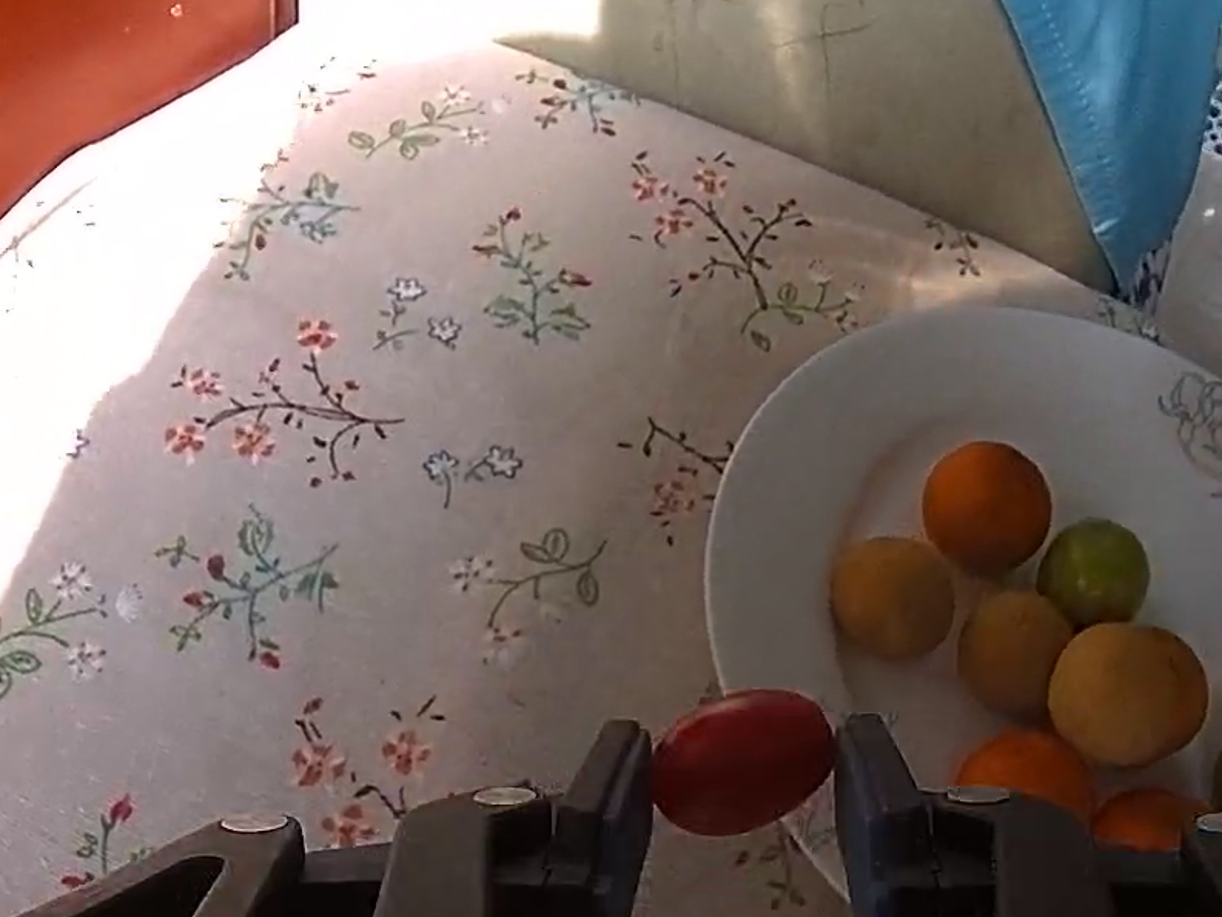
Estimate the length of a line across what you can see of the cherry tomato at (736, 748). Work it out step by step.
Physical size ≈ 1.7 cm
Opposite edges: (718, 700), (765, 825)
Size in pixels = √((765 - 718)² + (825 - 700)²) = 134 px
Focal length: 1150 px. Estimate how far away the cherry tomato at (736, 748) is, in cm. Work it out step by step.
Distance from the camera = focal length × physical size / size in pixels = 1150 × 1.7 / 134 = 14.6 cm
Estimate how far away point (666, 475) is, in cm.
28.5
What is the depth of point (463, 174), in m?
0.339
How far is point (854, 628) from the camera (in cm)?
25.2
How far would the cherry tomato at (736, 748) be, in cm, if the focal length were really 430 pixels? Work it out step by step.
Distance from the camera = focal length × physical size / size in pixels = 430 × 1.7 / 134 = 5.5 cm
